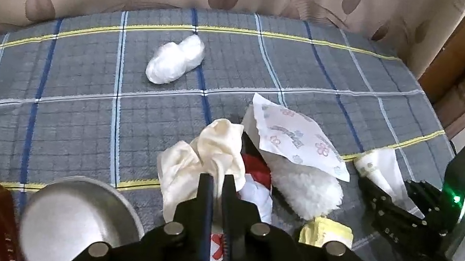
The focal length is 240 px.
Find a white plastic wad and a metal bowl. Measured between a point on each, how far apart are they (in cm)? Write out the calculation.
White plastic wad: at (176, 60), depth ≈ 26.9 cm
Metal bowl: at (77, 218), depth ≈ 14.9 cm
Difference across the image ≈ 15.2 cm
Depth difference = 26.9 - 14.9 = 12.0 cm
Distance = √(difference across the image² + depth difference²) = √(15.2² + 12.0²) = 19.4 cm
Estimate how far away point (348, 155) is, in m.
0.28
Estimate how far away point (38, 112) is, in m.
0.23
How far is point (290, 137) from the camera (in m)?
0.18
